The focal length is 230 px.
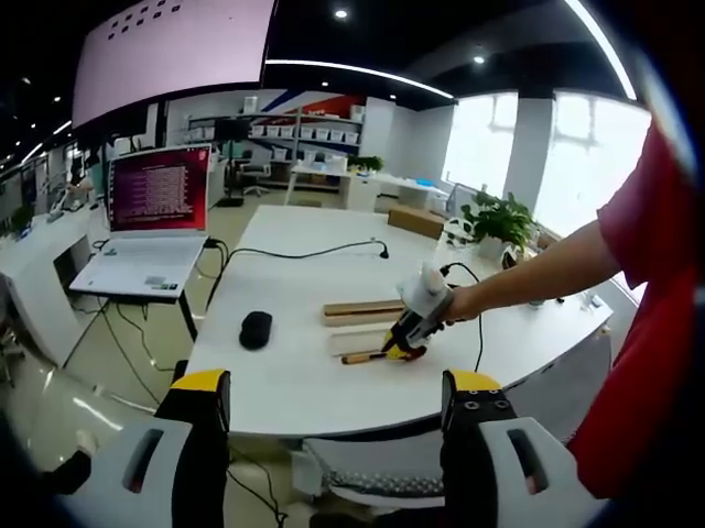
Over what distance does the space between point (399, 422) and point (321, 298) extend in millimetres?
360

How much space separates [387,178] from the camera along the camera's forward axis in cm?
359.8

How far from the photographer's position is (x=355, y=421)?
312mm

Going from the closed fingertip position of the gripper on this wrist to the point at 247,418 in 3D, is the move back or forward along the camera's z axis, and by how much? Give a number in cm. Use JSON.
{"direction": "forward", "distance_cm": 15.8}

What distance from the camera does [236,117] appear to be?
473.3cm

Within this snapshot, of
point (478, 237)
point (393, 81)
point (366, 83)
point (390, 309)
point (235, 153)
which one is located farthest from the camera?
point (366, 83)

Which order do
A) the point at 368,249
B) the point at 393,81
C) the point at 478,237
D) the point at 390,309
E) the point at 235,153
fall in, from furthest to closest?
the point at 393,81, the point at 235,153, the point at 478,237, the point at 368,249, the point at 390,309

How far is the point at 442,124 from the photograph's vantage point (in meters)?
4.41

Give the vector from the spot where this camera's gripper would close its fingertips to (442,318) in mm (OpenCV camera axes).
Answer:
(168, 38, 241)

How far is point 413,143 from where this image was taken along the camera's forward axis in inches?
227.99

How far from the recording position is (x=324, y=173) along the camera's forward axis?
3.23 meters

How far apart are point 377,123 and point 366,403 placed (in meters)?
6.50

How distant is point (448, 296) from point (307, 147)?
5916mm

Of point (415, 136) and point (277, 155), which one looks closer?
point (277, 155)

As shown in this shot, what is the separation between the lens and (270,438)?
271 millimetres

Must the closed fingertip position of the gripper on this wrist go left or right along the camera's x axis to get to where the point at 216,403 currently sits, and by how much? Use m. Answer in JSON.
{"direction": "left", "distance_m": 0.049}

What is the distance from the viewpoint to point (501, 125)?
8.681 ft

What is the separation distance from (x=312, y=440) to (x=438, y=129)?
6.02 metres

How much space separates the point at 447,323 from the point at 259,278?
1.609 feet

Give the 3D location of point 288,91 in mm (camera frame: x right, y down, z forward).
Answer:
(-1533, -4687, 4830)

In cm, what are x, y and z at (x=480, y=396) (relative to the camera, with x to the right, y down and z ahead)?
(5.9, 5.7, 7.7)

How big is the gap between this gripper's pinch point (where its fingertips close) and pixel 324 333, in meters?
0.37

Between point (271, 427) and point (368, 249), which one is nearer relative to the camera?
point (271, 427)

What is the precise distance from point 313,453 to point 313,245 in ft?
2.29

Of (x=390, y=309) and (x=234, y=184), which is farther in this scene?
(x=234, y=184)

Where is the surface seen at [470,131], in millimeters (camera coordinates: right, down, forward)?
(2437, -2617, 3476)

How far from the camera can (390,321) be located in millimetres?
545
